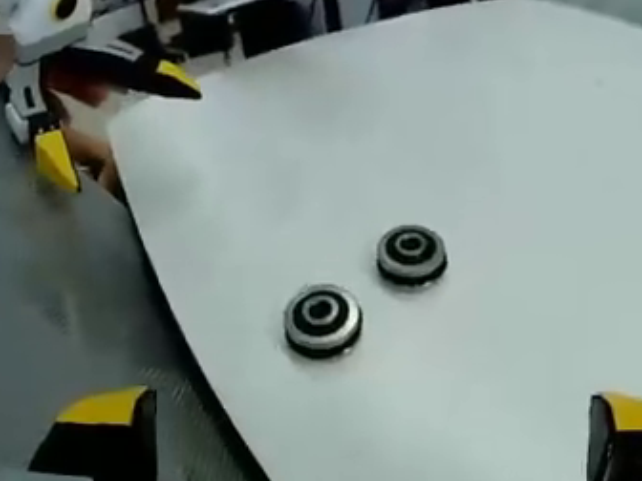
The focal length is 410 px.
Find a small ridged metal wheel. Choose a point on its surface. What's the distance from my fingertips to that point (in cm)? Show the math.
Where the fingertips would meet: pixel (386, 383), depth: about 12.5 cm
Small ridged metal wheel: pixel (323, 317), depth: about 21.4 cm
Forward = object depth - fingertip depth = 21.4 - 12.5 = 8.9 cm
Right of the fingertips: about -3.1 cm
Down from the fingertips: about 0.3 cm
Straight-line distance = sqrt(forward^2 + right^2 + down^2) = sqrt(8.9^2 + (-3.1)^2 + 0.3^2) = 9.4 cm
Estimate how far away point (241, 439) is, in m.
0.18
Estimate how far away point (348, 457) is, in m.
0.17
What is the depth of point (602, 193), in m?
0.31
